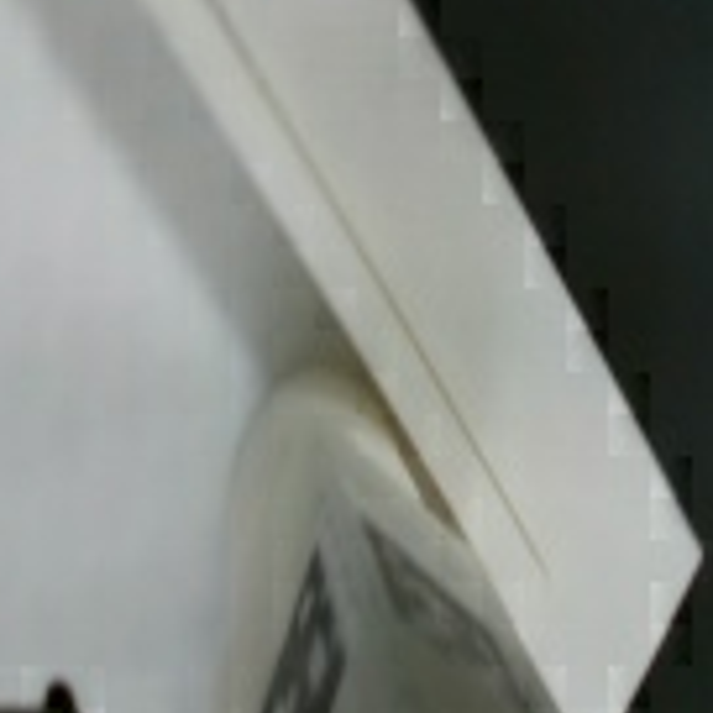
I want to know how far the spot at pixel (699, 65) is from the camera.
0.161 m
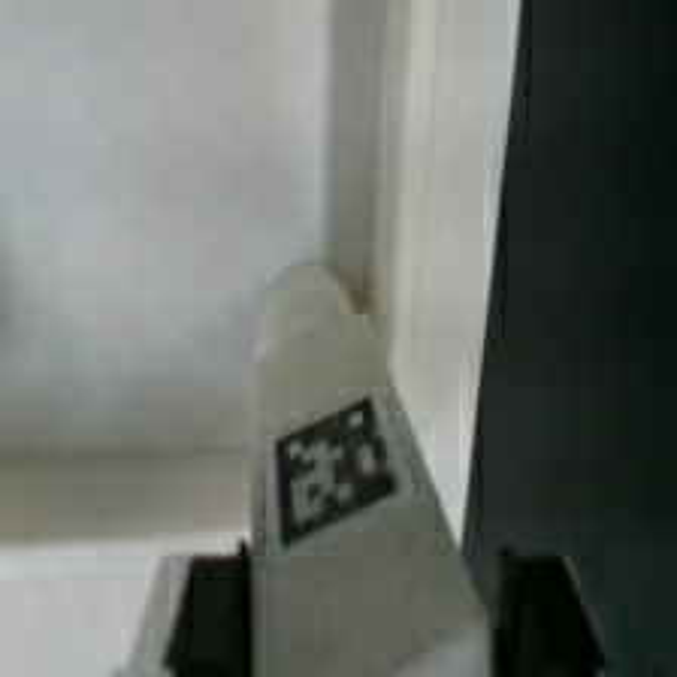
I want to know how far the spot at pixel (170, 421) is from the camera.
0.148 m
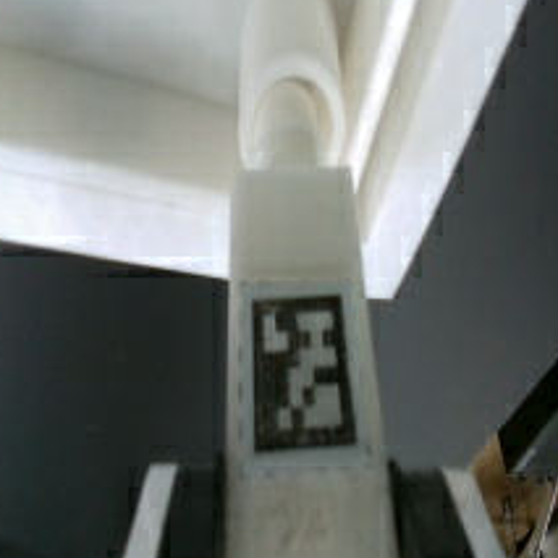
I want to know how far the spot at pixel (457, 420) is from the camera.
0.290 m
